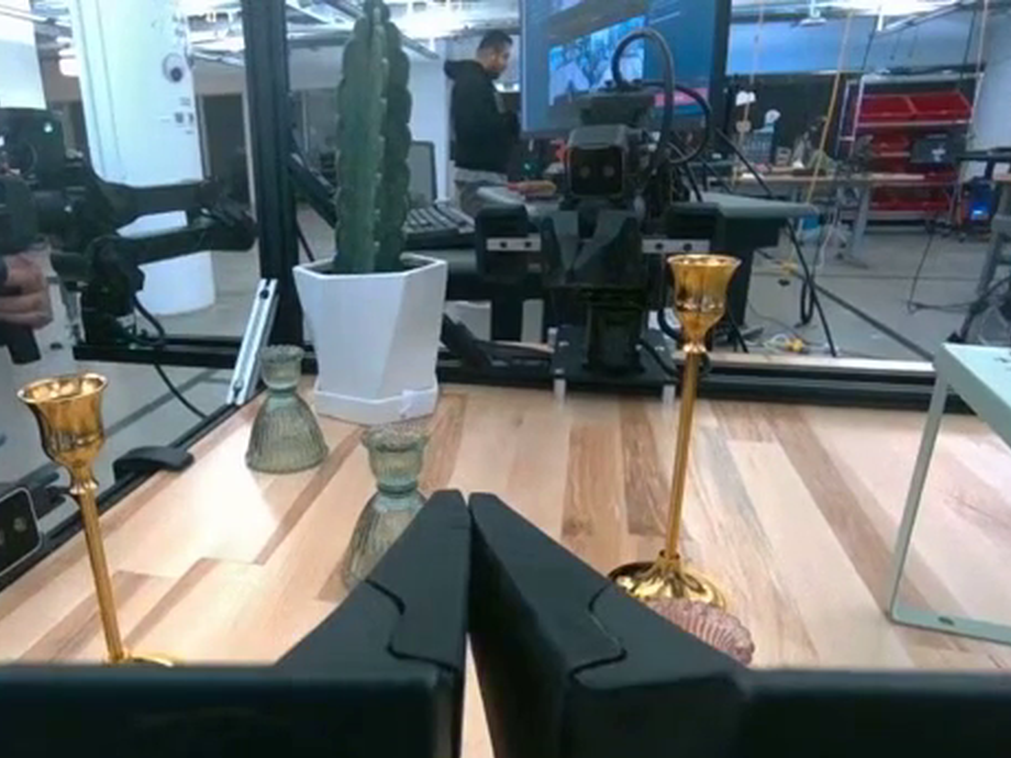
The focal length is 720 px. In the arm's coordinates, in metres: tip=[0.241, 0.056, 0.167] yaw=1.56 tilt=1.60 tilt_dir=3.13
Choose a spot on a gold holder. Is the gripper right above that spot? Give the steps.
Gold holder: pixel (697, 288)
Where the gripper would land: below the picture
Error right in the picture ≈ 0.129 m
Error up in the picture ≈ 0.239 m
Picture right, in the arm's axes = (cos(yaw), sin(yaw)) = (cos(1.56), sin(1.56)) = (0.011, 1.000)
Picture up, in the arm's axes = (-sin(yaw), cos(yaw)) = (-1.000, 0.011)
Move = error right * picture right + error up * picture up = 0.129 * (0.011, 1.000) + 0.239 * (-1.000, 0.011) = (-0.238, 0.132) m
Goal = tip + move = (0.241, 0.056) + (-0.238, 0.132) = (0.003, 0.188) m
Distance to move = sqrt((-0.238)^2 + 0.132^2) = 0.272 m
Lined up (within 0.02 m)? 0.272 >= 0.02, so no
